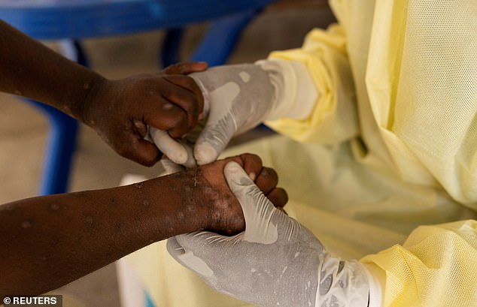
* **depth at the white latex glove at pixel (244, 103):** 79.2 cm
